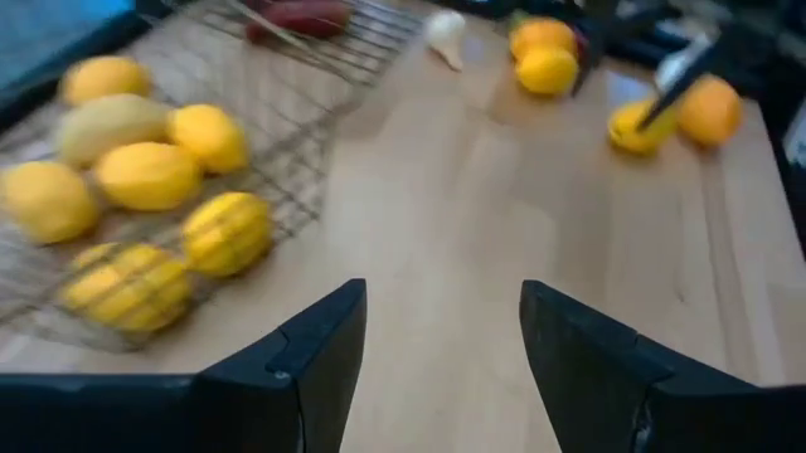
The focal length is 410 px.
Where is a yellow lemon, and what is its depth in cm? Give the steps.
Pixel: (130, 291)
Endpoints: (115, 328), (143, 244)
Span in the image = √((143 - 115)² + (328 - 244)²) = 89 px
Real span ≈ 5.4 cm
Distance = focal length × real span / span in the image = 410 × 5.4 / 89 = 24.9 cm
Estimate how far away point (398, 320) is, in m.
0.301
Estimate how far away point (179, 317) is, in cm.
28.3
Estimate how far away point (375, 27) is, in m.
0.509
